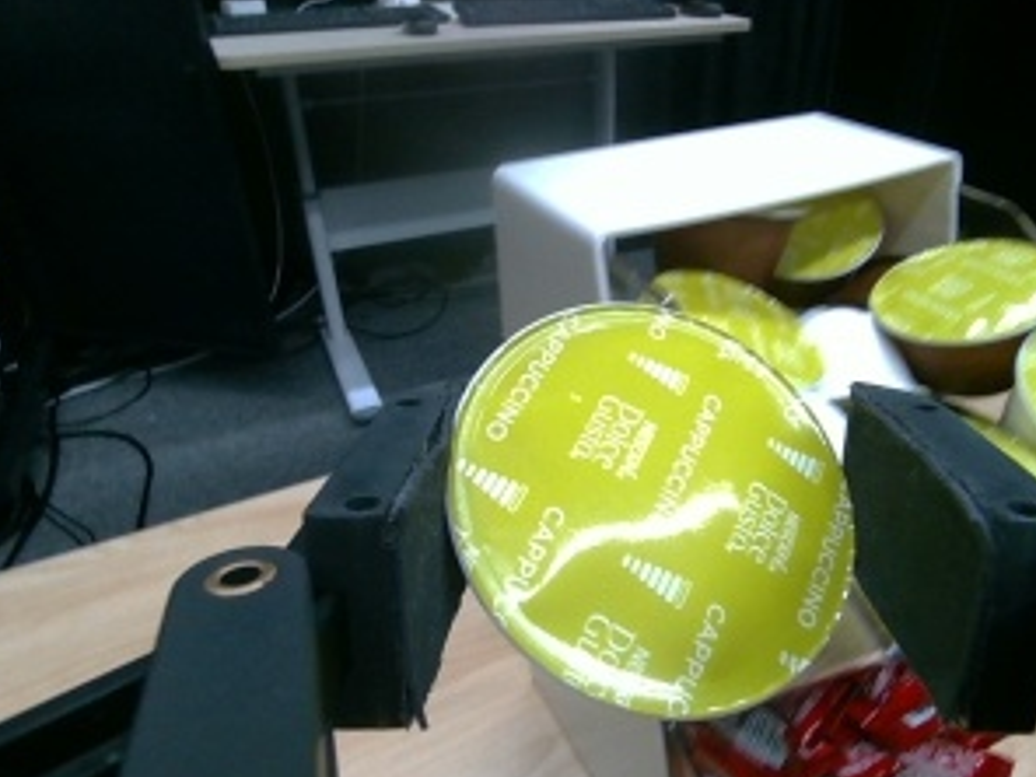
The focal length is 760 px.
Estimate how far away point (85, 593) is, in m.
0.416
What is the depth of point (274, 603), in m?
0.062
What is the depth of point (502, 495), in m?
0.076
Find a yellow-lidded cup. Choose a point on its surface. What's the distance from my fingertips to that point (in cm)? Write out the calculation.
Where the fingertips would meet: pixel (649, 446), depth: about 11.4 cm
Yellow-lidded cup: pixel (649, 502), depth: about 7.9 cm
Forward = object depth - fingertip depth = 7.9 - 11.4 = -3.5 cm
Right of the fingertips: about -0.3 cm
Down from the fingertips: about 0.4 cm
Total distance = sqrt(forward^2 + right^2 + down^2) = sqrt((-3.5)^2 + (-0.3)^2 + 0.4^2) = 3.5 cm
